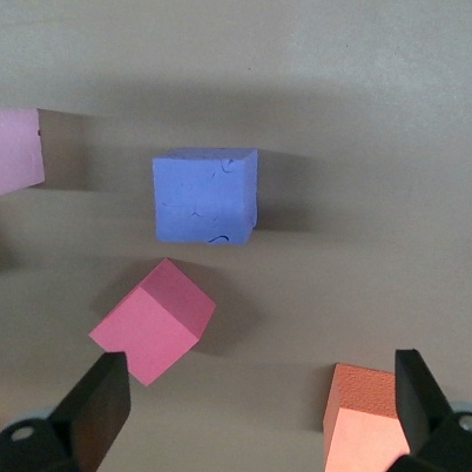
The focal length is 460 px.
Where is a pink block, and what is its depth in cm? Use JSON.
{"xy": [161, 319], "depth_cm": 32.8}
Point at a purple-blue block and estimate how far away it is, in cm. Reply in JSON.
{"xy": [204, 187], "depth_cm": 30.4}
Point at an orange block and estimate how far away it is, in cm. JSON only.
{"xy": [364, 437], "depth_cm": 34.0}
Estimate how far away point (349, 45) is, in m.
0.34
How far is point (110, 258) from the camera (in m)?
0.38
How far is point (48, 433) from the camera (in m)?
0.10
